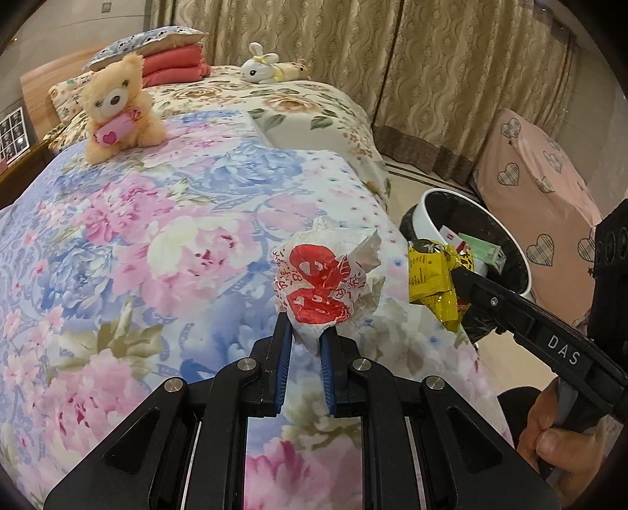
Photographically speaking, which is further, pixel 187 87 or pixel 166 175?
pixel 187 87

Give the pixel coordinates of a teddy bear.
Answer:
[118, 105]

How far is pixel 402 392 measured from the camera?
6.8 centimetres

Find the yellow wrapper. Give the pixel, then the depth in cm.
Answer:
[430,282], 13.1 cm

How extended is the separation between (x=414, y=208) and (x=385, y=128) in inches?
63.43

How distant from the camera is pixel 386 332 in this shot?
0.187m

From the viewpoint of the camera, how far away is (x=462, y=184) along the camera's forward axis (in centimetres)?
167.4

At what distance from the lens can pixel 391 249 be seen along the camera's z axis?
25.5 cm

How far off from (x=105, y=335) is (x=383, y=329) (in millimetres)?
235

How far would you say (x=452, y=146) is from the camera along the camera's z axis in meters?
1.484

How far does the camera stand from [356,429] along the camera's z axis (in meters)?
0.132

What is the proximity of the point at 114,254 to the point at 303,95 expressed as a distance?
29.20 inches

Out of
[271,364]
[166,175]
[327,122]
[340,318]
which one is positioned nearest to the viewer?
[271,364]

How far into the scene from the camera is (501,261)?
11.01 inches

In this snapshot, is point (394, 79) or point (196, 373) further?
point (394, 79)

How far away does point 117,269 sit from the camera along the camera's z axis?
19.0 cm

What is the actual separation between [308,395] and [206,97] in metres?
0.848

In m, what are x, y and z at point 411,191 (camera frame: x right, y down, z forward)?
(0.705, -0.430, 1.410)

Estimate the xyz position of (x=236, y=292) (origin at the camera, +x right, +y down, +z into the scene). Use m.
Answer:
(-0.055, 0.029, 0.196)
